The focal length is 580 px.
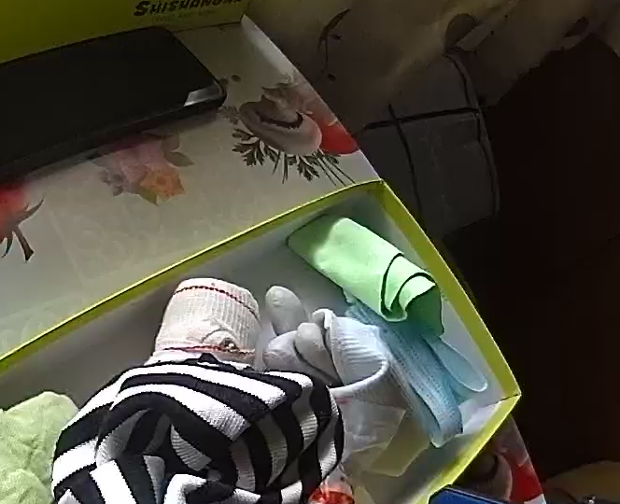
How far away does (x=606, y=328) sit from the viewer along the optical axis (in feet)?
2.990

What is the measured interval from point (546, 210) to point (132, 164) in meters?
0.800

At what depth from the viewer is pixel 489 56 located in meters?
0.813

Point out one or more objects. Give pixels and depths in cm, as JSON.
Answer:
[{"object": "yellow-green tray", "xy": [484, 359], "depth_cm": 33.0}, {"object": "black-and-white striped sock", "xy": [205, 442], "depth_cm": 10.1}, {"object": "black phone", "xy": [74, 99], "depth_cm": 29.3}]

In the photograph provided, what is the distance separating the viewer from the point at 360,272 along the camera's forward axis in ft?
0.927

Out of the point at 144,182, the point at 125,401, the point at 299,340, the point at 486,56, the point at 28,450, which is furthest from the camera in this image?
the point at 486,56

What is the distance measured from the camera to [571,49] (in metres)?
0.801

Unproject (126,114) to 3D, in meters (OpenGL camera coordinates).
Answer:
(-0.097, 0.080, -0.305)

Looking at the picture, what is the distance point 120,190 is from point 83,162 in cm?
2.6

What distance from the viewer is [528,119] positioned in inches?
34.73

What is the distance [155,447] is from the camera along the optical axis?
10.0 cm

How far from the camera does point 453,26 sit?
46.1 cm

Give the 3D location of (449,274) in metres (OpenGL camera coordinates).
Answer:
(0.082, -0.010, -0.333)

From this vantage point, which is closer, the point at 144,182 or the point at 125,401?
the point at 125,401

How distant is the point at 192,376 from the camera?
0.113m

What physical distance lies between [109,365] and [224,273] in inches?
3.00

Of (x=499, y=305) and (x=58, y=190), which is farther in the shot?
(x=499, y=305)

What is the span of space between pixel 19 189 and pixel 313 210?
0.498 feet
